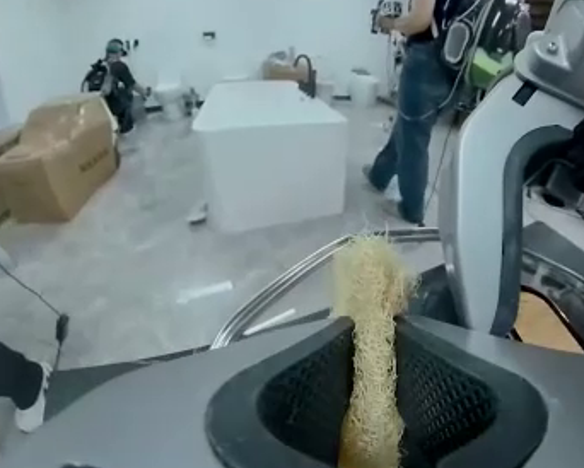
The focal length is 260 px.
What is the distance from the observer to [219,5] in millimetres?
2879

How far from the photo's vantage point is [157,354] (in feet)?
3.085

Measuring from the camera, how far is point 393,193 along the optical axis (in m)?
1.703

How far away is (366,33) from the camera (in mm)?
3383

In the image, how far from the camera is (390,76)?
379.5 cm

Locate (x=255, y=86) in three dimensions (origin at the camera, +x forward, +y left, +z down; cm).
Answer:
(195.7, 35.1, -118.4)

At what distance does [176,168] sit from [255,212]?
42.91 inches

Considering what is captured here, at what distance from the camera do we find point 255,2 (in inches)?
114.93

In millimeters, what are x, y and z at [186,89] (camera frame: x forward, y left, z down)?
(3217, 1510, -1863)

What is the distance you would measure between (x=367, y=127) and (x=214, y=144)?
2.361 m

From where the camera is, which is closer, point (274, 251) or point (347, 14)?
point (274, 251)

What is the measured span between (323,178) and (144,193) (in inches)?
50.62

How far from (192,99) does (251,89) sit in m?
1.959

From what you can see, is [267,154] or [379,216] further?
[379,216]

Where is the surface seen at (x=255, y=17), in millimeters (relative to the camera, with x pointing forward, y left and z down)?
(3066, 717, -3041)

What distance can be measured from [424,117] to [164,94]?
330.7 centimetres

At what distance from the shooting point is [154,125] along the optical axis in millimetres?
3039

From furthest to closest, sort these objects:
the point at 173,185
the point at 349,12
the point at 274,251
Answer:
1. the point at 349,12
2. the point at 173,185
3. the point at 274,251

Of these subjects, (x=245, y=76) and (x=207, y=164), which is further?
(x=245, y=76)

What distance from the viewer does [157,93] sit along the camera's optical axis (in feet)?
10.047

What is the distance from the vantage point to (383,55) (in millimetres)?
3652

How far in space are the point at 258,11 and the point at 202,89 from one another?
1418 mm

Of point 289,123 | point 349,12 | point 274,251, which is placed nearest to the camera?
point 289,123
